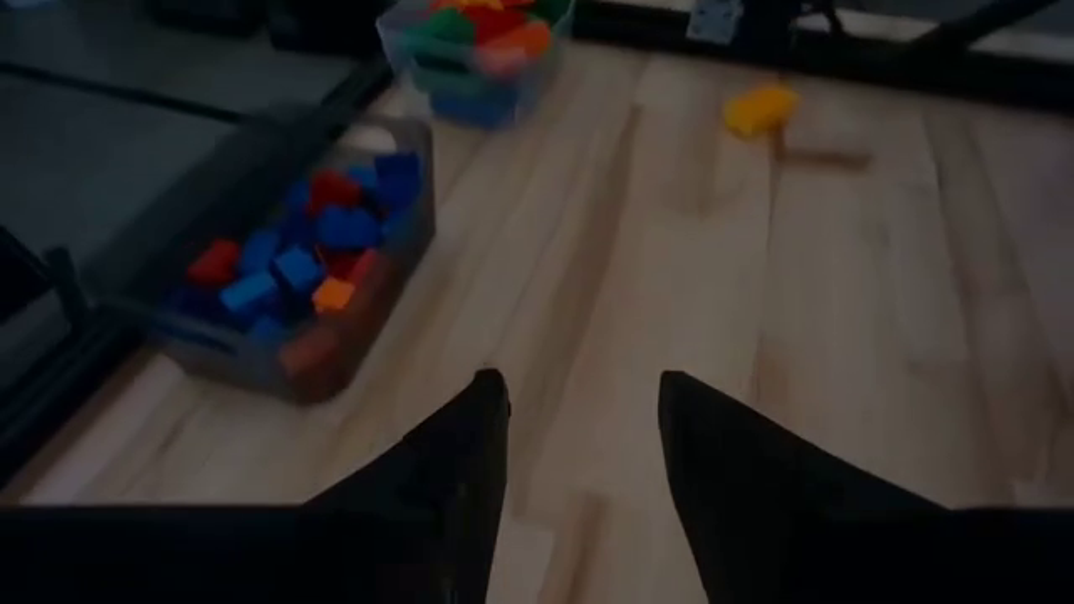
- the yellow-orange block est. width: 1.6 inches.
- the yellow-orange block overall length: 3.0 inches.
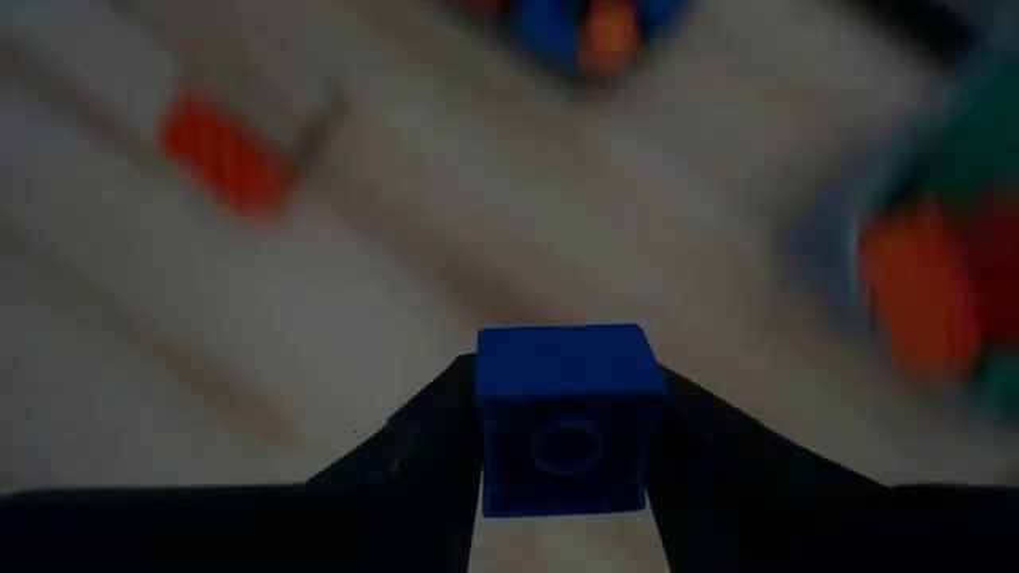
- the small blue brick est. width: 1.2 inches.
